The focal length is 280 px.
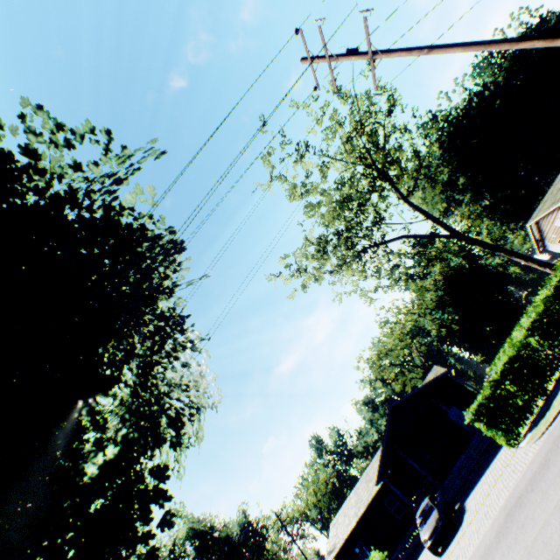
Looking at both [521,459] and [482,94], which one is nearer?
[521,459]

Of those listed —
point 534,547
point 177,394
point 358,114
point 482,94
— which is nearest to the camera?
point 534,547

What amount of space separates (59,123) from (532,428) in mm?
22029

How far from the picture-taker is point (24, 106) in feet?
30.5

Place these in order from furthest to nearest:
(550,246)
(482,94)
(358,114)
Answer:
1. (482,94)
2. (550,246)
3. (358,114)

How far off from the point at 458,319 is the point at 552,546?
181 feet

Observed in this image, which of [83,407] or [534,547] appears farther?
[83,407]

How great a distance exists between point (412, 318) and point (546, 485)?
48.5 m

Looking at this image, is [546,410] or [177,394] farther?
[177,394]

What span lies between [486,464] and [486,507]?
7.55 metres

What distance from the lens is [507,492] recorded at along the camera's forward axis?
10.7 metres

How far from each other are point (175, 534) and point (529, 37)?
3455 inches

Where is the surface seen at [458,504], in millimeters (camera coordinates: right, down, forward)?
(11693, 14666, 18297)

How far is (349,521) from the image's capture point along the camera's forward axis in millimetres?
26734

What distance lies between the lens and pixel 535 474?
30.3 feet

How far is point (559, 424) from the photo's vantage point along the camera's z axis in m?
9.97

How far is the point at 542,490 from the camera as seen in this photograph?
26.5ft

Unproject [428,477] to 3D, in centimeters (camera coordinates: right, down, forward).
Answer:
(1121, 1492, 2117)

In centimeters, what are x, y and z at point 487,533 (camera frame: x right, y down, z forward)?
(749, 912, 1009)

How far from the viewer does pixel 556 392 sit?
40.5 ft

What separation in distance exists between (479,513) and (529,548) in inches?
287

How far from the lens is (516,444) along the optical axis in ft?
45.4

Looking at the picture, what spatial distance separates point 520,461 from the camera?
11.5 m
